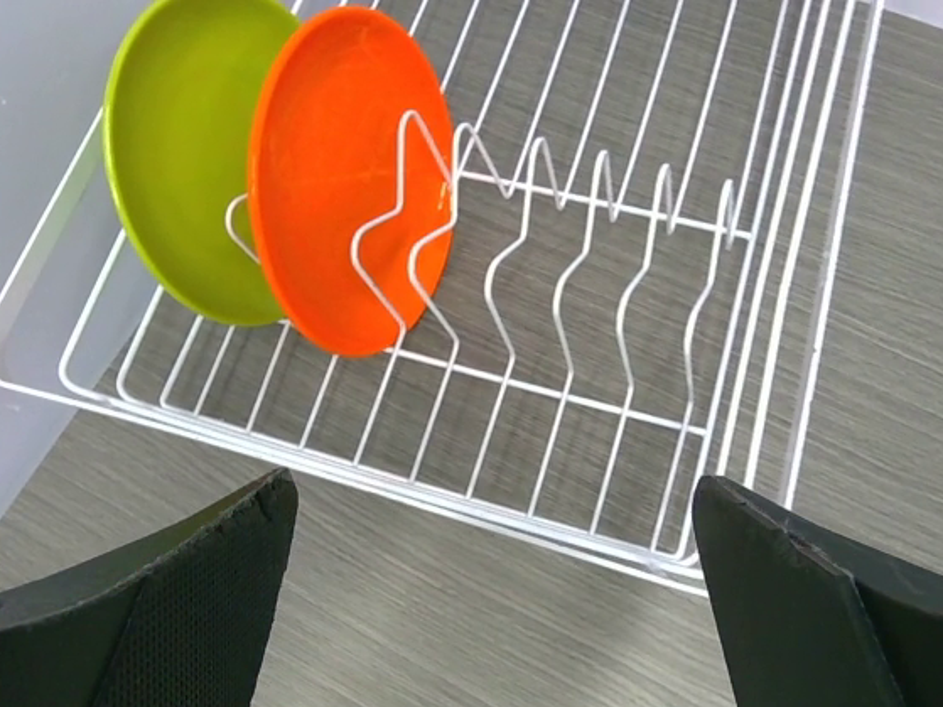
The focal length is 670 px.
Question: The gripper tips — how far from the plain orange plate at (338, 169)? (Unit: inches) Roughly is fine. Format: JSON
Answer: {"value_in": 8}

